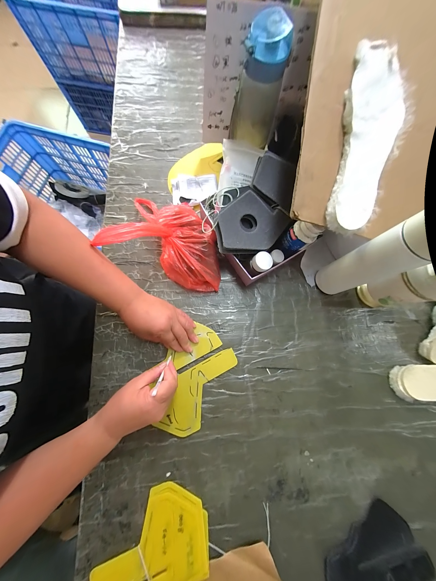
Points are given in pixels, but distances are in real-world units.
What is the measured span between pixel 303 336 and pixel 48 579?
2.739 feet

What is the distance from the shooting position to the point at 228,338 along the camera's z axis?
0.39m

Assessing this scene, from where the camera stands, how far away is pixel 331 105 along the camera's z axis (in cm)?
27.9

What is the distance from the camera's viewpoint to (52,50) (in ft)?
3.24

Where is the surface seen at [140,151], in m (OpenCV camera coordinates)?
(-0.200, -0.359, 0.486)

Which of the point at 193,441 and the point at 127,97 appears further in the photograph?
the point at 127,97

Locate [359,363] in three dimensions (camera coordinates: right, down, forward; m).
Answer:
(0.295, 0.153, 0.391)

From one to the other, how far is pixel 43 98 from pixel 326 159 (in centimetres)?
249.5

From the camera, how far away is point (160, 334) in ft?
1.07

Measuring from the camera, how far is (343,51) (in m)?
0.27

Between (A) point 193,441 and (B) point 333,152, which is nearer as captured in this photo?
(B) point 333,152

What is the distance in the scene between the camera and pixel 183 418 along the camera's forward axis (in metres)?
0.35

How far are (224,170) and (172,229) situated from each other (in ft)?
0.52

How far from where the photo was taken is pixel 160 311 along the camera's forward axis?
0.34 meters

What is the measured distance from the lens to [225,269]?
0.43 metres

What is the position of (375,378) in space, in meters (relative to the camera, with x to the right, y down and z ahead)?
(0.321, 0.179, 0.382)

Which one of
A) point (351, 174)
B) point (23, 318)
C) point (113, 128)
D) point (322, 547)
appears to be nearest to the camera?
point (23, 318)

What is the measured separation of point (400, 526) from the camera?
32.0 cm

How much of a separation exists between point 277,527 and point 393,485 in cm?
21.9

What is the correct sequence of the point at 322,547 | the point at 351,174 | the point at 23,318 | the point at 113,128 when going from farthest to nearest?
the point at 113,128 > the point at 322,547 > the point at 351,174 > the point at 23,318

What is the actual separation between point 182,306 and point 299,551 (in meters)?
0.46

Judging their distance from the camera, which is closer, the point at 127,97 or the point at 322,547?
the point at 322,547

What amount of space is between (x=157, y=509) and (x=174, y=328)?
299mm
